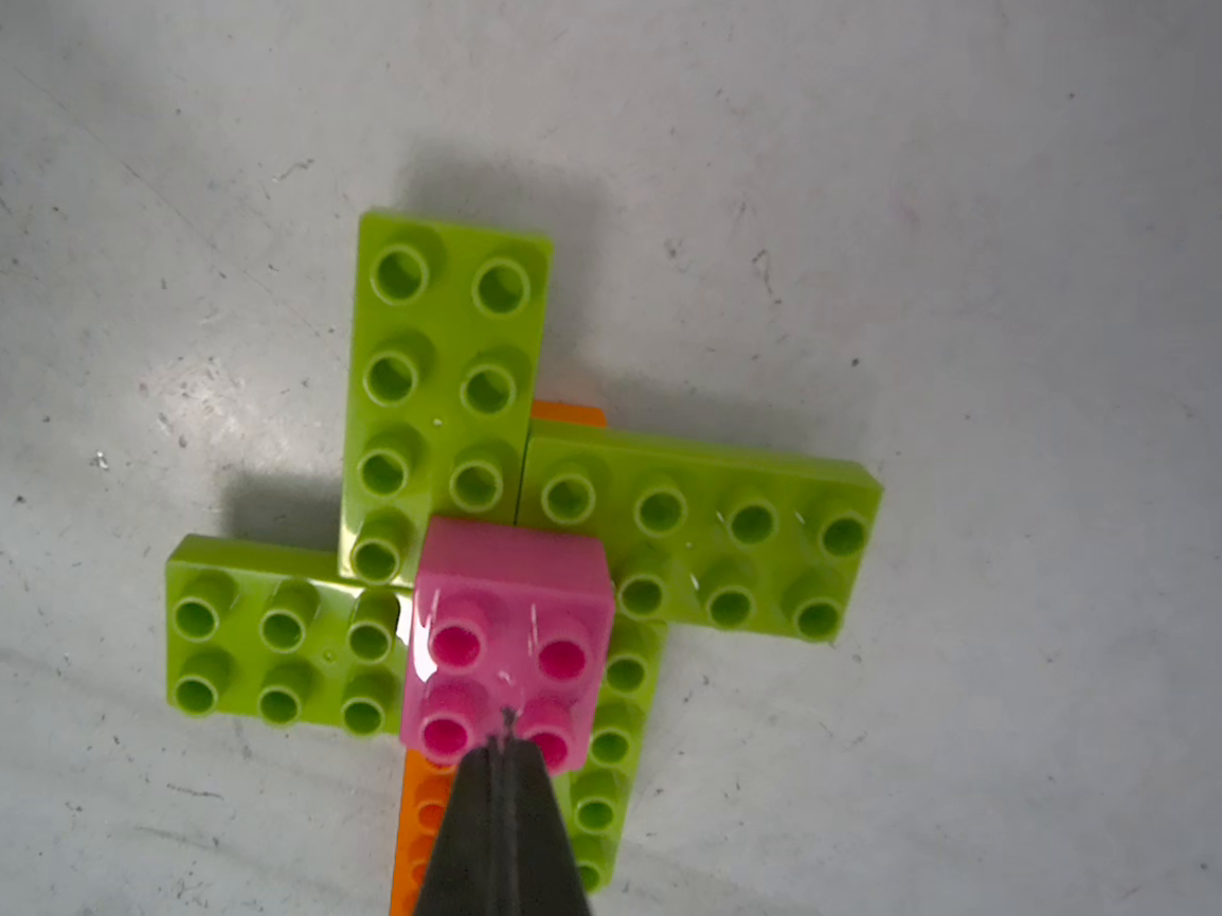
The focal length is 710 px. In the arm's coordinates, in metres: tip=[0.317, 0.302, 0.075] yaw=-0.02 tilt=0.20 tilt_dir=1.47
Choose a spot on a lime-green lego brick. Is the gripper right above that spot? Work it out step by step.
Lime-green lego brick: at (453, 287)
Spot straight below the gripper: (511, 687)
Offset right in the picture ≈ -0.009 m
Offset up in the picture ≈ 0.058 m
Picture right, in the arm's axes = (cos(yaw), sin(yaw)) = (cos(-0.02), sin(-0.02)) = (1.000, -0.020)
Picture up, in the arm's axes = (-sin(yaw), cos(yaw)) = (0.020, 1.000)
Move = offset right · picture right + offset up · picture up = -0.009 · (1.000, -0.020) + 0.058 · (0.020, 1.000) = (-0.008, 0.058) m
New position = tip + move = (0.317, 0.302) + (-0.008, 0.058) = (0.309, 0.360) m
Length of the move = √((-0.008)² + 0.058²) = 0.059 m
Lined up (within 0.02 m)? 0.059 ≥ 0.02, so no
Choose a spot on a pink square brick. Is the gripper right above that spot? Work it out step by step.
Pink square brick: at (509, 635)
Spot straight below the gripper: (511, 687)
Offset right in the picture ≈ 0.000 m
Offset up in the picture ≈ 0.008 m
Picture right, in the arm's axes = (cos(yaw), sin(yaw)) = (cos(-0.02), sin(-0.02)) = (1.000, -0.020)
Picture up, in the arm's axes = (-sin(yaw), cos(yaw)) = (0.020, 1.000)
Move = offset right · picture right + offset up · picture up = 0.000 · (1.000, -0.020) + 0.008 · (0.020, 1.000) = (0.000, 0.008) m
New position = tip + move = (0.317, 0.302) + (0.000, 0.008) = (0.317, 0.310) m
Length of the move = √(0.000² + 0.008²) = 0.008 m
Lined up (within 0.02 m)? 0.008 < 0.02, so yes
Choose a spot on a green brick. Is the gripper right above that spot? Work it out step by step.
Green brick: at (284, 649)
Spot straight below the gripper: (511, 687)
Offset right in the picture ≈ -0.041 m
Offset up in the picture ≈ -0.004 m
Picture right, in the arm's axes = (cos(yaw), sin(yaw)) = (cos(-0.02), sin(-0.02)) = (1.000, -0.020)
Picture up, in the arm's axes = (-sin(yaw), cos(yaw)) = (0.020, 1.000)
Move = offset right · picture right + offset up · picture up = -0.041 · (1.000, -0.020) + (-0.004) · (0.020, 1.000) = (-0.041, -0.003) m
New position = tip + move = (0.317, 0.302) + (-0.041, -0.003) = (0.276, 0.299) m
Length of the move = √((-0.041)² + (-0.003)²) = 0.041 m
Lined up (within 0.02 m)? 0.041 ≥ 0.02, so no
